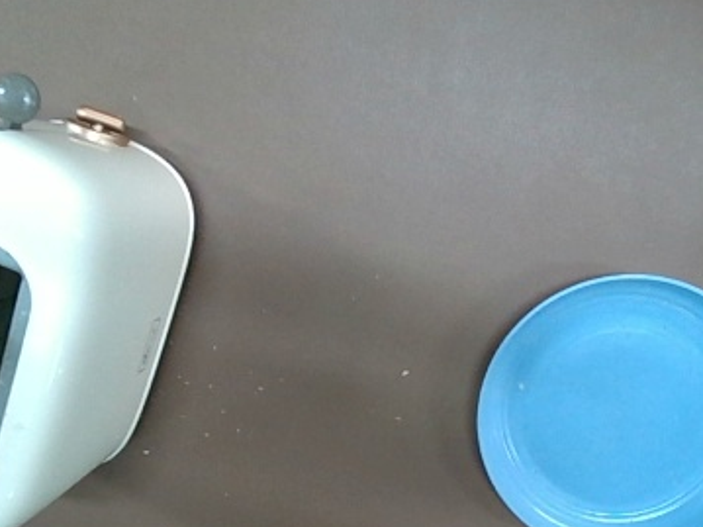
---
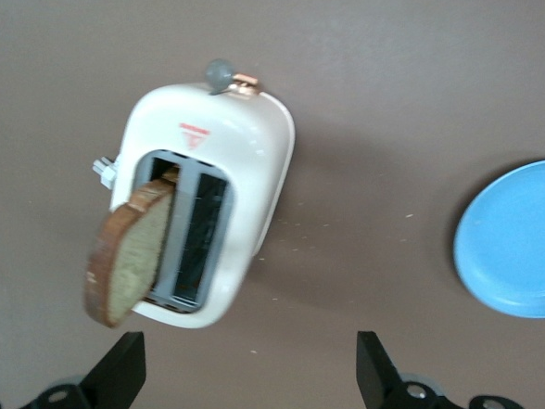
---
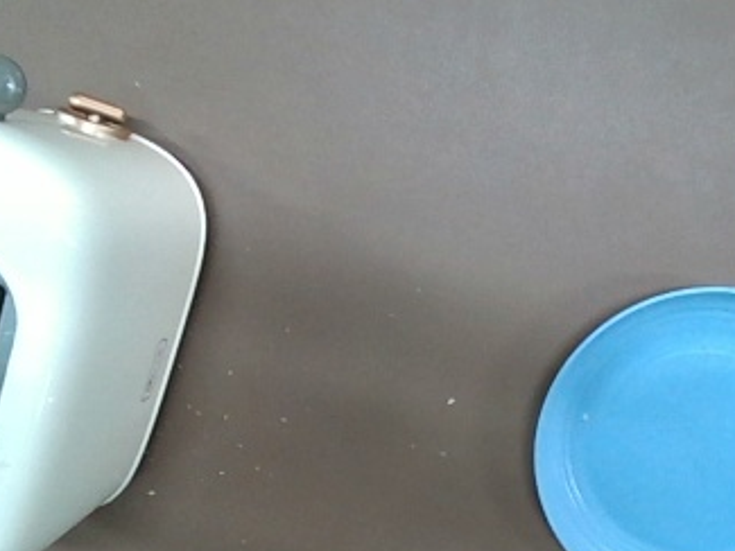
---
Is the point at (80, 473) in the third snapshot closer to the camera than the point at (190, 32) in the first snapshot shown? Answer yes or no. Yes.
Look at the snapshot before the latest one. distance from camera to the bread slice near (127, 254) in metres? 0.259m.
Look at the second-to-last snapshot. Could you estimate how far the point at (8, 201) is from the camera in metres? 0.526m.
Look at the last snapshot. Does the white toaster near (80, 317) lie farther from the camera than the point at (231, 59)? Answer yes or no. No.
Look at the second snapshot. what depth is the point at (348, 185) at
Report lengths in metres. 0.446m.
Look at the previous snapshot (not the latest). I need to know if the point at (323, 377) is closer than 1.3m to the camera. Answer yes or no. Yes.
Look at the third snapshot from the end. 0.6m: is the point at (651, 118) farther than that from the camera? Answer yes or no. No.
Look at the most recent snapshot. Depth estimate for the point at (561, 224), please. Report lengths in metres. 0.507m.
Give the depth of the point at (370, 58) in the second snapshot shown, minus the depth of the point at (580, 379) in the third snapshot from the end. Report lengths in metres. -0.112m.
